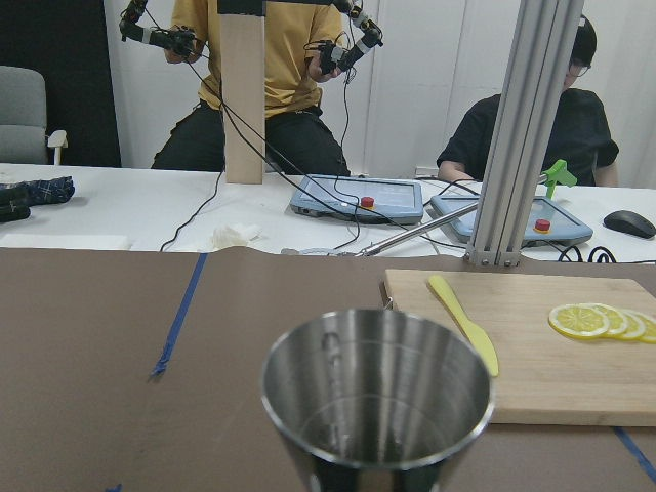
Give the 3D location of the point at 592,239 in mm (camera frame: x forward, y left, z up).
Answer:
(1038, -577, 20)

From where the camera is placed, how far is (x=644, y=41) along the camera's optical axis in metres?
2.336

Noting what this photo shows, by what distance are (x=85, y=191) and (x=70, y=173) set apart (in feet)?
0.474

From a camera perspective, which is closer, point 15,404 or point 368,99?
point 15,404

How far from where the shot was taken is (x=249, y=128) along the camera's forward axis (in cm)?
117.3

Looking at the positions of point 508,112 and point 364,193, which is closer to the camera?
point 508,112

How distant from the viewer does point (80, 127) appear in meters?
2.197

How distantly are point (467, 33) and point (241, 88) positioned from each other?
1636 millimetres

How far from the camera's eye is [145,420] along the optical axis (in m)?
0.385

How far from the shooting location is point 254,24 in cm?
107.6

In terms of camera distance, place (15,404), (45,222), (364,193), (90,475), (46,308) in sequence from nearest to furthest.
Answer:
(90,475) < (15,404) < (46,308) < (45,222) < (364,193)

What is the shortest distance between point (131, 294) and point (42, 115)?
6.445 ft

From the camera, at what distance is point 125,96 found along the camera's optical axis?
2.290 meters

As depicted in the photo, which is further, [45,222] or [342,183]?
[342,183]

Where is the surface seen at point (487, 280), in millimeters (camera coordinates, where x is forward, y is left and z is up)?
(593, -197, -39)

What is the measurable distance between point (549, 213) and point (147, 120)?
1.968 m

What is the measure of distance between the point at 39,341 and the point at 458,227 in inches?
30.33

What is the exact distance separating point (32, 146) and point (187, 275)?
6.245 ft

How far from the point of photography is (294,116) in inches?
60.72

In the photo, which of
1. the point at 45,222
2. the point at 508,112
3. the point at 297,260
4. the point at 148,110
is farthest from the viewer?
the point at 148,110

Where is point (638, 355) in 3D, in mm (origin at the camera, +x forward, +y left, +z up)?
(471, -307, -106)

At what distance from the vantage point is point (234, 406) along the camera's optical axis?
15.91 inches

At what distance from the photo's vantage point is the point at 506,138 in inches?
22.60
